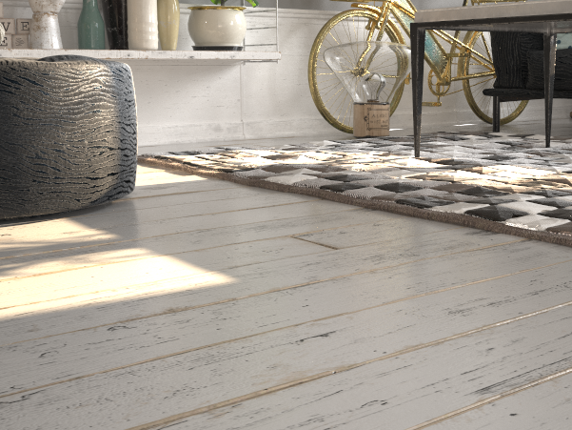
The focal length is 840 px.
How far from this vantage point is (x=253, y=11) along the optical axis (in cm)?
371

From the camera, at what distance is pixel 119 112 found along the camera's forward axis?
1.95 m

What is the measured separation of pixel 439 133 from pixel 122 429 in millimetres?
3167

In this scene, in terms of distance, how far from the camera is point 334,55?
360 cm

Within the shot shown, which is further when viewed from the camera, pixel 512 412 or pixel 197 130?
pixel 197 130

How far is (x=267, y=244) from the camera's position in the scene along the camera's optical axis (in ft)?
5.13

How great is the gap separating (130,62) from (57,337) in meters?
2.60

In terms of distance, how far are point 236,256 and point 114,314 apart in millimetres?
357

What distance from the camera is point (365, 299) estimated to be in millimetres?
1186

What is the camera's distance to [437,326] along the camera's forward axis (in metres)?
1.06

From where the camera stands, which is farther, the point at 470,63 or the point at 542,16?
the point at 470,63

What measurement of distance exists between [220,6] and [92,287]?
231 centimetres

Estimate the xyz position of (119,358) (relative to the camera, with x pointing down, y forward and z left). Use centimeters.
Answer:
(16, 97, 18)

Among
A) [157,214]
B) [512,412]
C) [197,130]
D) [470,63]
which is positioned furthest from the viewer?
[470,63]

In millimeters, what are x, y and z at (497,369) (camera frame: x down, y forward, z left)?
(165, 905, -227)

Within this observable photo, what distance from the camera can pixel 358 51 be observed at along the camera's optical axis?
3.52 meters

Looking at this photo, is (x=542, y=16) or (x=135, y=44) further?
(x=135, y=44)

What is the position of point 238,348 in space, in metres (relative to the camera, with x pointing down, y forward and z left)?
(0.15, 0.99, 0.05)

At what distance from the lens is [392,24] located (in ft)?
13.3

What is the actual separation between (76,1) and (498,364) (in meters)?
2.81

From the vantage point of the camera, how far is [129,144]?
202cm

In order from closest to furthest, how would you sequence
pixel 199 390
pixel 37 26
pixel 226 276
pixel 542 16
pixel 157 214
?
pixel 199 390
pixel 226 276
pixel 157 214
pixel 542 16
pixel 37 26

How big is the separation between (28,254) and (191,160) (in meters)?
1.29
